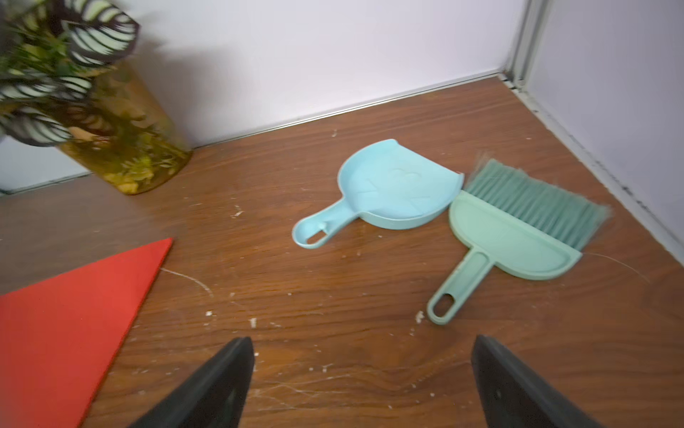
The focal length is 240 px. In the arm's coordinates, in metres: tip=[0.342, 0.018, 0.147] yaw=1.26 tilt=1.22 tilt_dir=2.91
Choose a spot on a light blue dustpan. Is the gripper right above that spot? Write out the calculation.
Light blue dustpan: pixel (397, 189)
Spot straight below the gripper: (390, 403)
Offset right in the picture ≈ 0.031 m
Offset up in the picture ≈ 0.207 m
Picture right, in the arm's axes = (cos(yaw), sin(yaw)) = (cos(1.26), sin(1.26)) = (0.306, 0.952)
Picture up, in the arm's axes = (-sin(yaw), cos(yaw)) = (-0.952, 0.306)
Move = offset right × picture right + offset up × picture up = 0.031 × (0.306, 0.952) + 0.207 × (-0.952, 0.306) = (-0.188, 0.093) m
New position = tip + move = (0.342, 0.018) + (-0.188, 0.093) = (0.154, 0.111) m
Length of the move = √((-0.188)² + 0.093²) = 0.210 m
Lined up (within 0.02 m)? 0.210 ≥ 0.02, so no
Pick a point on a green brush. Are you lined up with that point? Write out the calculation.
Green brush: pixel (526, 225)
Spot straight below the gripper: (390, 403)
Offset right in the picture ≈ 0.149 m
Offset up in the picture ≈ 0.131 m
Picture right, in the arm's axes = (cos(yaw), sin(yaw)) = (cos(1.26), sin(1.26)) = (0.306, 0.952)
Picture up, in the arm's axes = (-sin(yaw), cos(yaw)) = (-0.952, 0.306)
Move = offset right × picture right + offset up × picture up = 0.149 × (0.306, 0.952) + 0.131 × (-0.952, 0.306) = (-0.079, 0.182) m
New position = tip + move = (0.342, 0.018) + (-0.079, 0.182) = (0.263, 0.200) m
Length of the move = √((-0.079)² + 0.182²) = 0.198 m
Lined up (within 0.02 m)? 0.198 ≥ 0.02, so no
